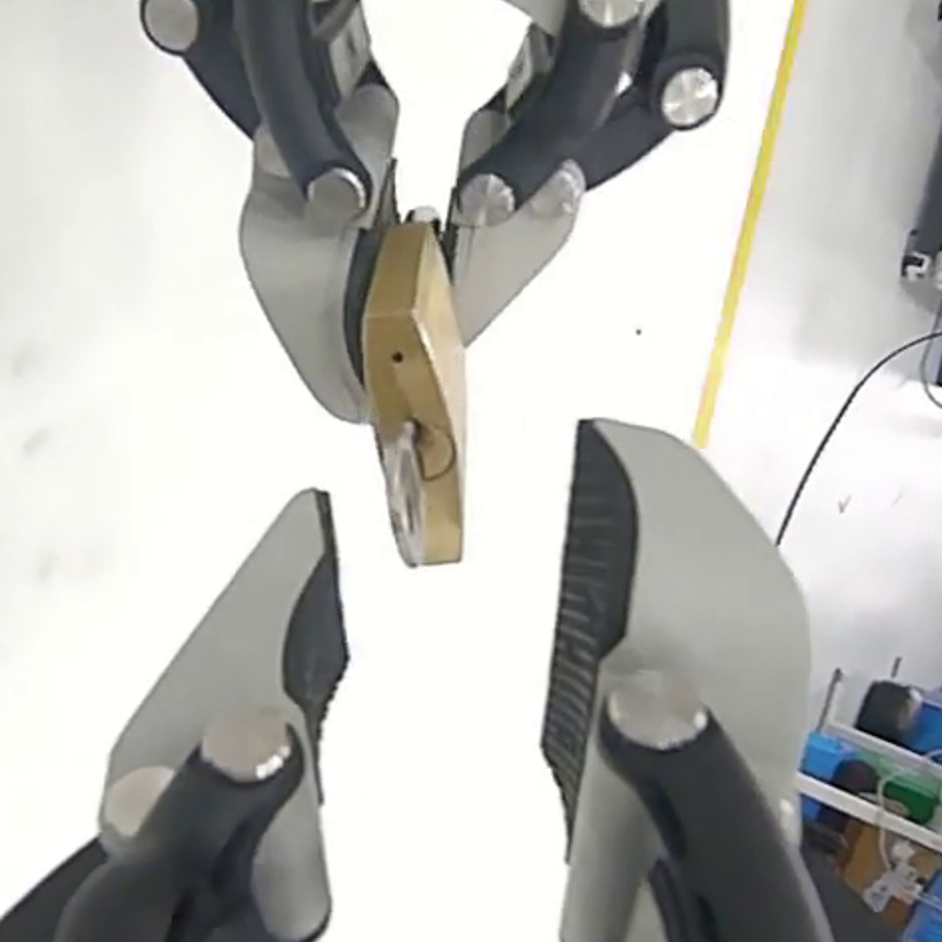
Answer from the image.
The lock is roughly 1.5 cm across.
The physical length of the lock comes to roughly 5.3 cm.
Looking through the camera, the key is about 14.8 cm away.
